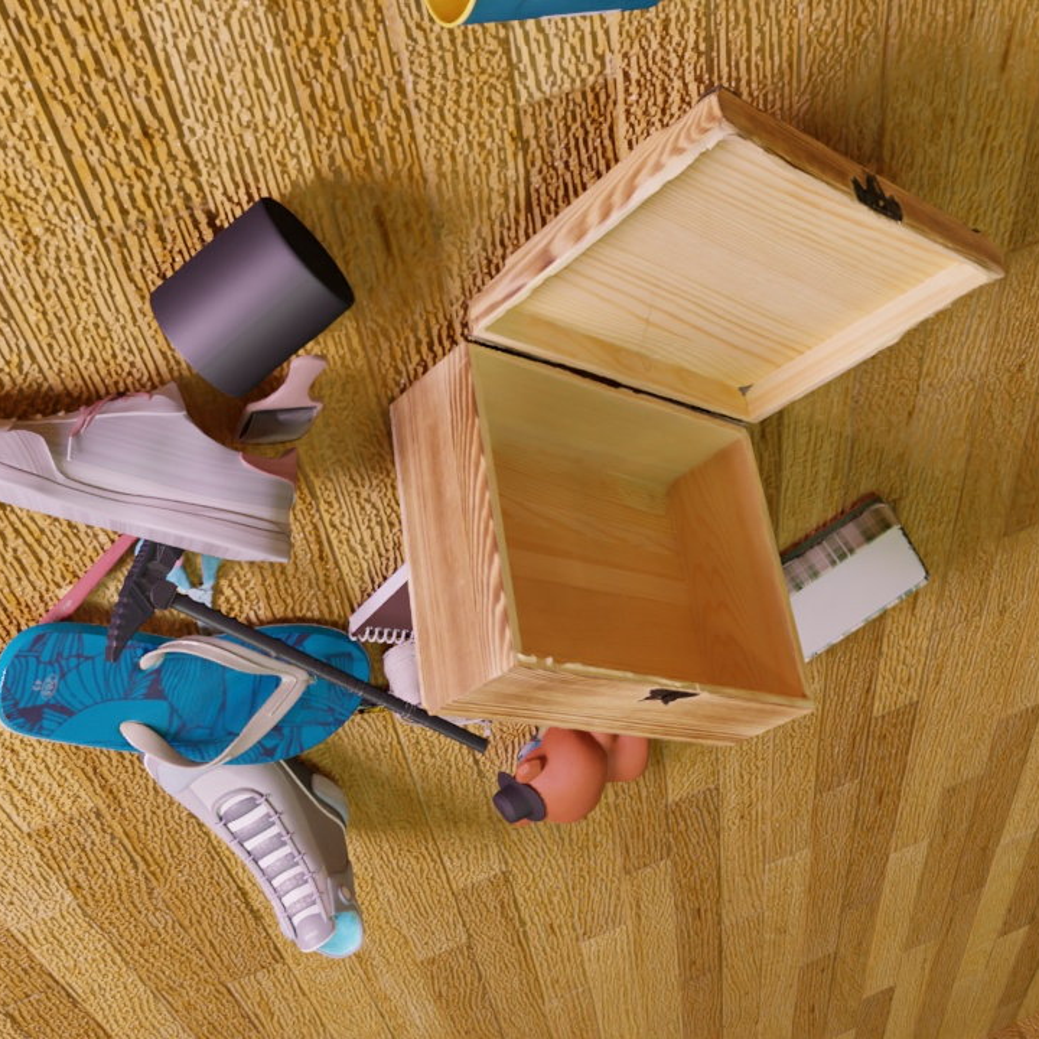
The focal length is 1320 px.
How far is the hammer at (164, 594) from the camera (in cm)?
96.2
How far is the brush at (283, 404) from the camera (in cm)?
82.0
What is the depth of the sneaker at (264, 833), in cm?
107.3
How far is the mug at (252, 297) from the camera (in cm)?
77.5
